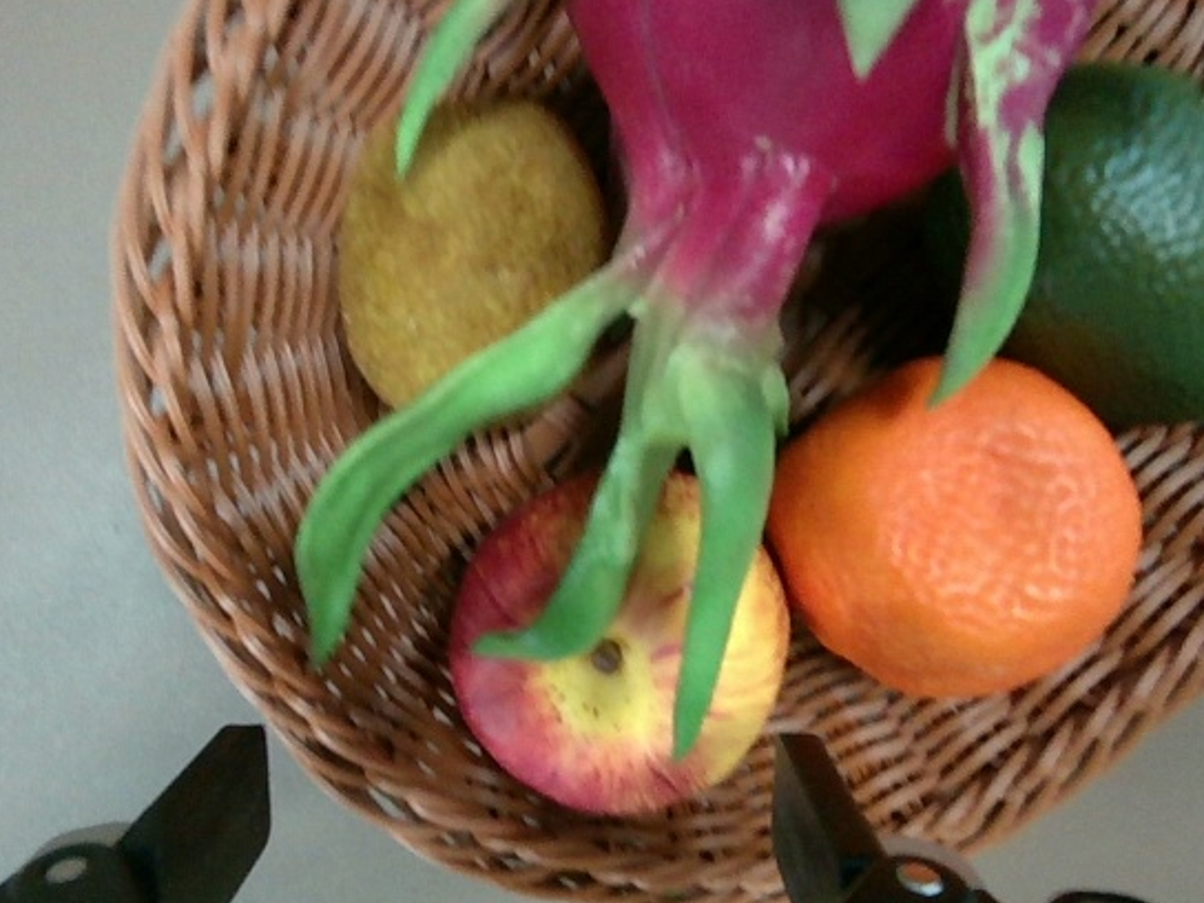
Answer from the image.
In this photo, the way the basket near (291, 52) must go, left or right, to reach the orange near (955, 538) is right.
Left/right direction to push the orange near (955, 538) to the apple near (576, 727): left.
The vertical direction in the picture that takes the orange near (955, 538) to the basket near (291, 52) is up.
